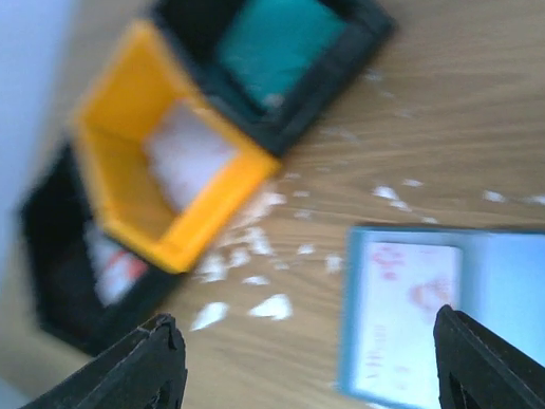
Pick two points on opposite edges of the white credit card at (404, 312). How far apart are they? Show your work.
True size ≈ 8.8 cm
Opposite edges: (390, 401), (415, 245)
Size in pixels = √((415 - 390)² + (401 - 245)²) = 158 px
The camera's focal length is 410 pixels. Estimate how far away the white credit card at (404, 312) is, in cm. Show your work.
Distance = focal length × true size / size in pixels = 410 × 8.8 / 158 = 22.8 cm
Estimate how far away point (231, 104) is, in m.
0.284
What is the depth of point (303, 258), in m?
0.298
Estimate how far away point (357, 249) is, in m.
0.267
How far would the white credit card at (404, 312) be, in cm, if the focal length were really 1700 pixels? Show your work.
Distance = focal length × true size / size in pixels = 1700 × 8.8 / 158 = 94.7 cm
